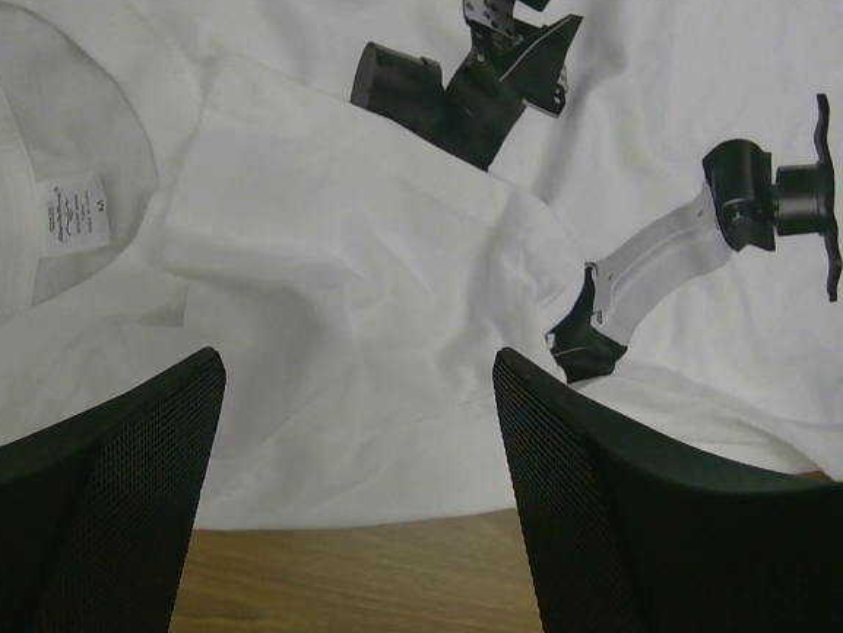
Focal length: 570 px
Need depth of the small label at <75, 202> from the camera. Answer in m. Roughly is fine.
About 0.22 m.
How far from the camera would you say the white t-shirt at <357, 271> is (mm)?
About 248 mm.
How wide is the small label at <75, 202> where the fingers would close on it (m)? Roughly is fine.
About 0.02 m.
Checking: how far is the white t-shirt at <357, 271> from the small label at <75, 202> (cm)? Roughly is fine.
About 11 cm.
